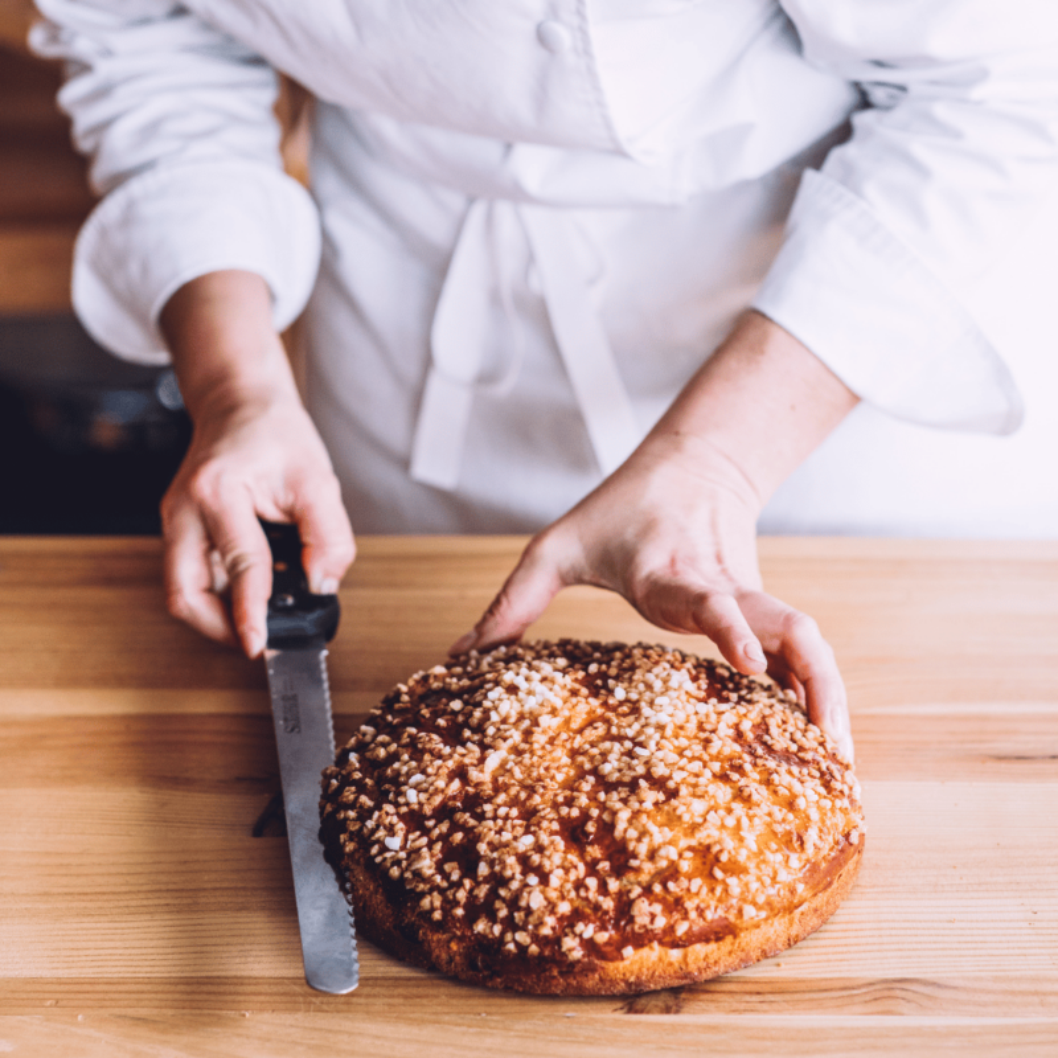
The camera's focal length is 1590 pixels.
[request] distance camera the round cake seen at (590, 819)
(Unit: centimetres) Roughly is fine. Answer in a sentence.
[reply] Relative to the camera, the round cake seen at (590, 819) sits at a depth of 67 cm.
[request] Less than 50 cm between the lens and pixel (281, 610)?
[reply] no
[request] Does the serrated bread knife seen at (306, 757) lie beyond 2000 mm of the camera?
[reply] no
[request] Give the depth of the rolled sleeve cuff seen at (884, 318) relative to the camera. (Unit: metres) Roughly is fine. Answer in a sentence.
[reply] Relative to the camera, the rolled sleeve cuff seen at (884, 318) sits at a depth of 0.83 m.
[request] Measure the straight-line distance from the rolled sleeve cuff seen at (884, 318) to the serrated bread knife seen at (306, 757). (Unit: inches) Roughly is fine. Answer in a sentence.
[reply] The serrated bread knife seen at (306, 757) lies at a distance from the rolled sleeve cuff seen at (884, 318) of about 15 in.
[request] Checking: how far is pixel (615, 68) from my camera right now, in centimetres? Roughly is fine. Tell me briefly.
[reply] The distance between the lens and pixel (615, 68) is 83 cm.
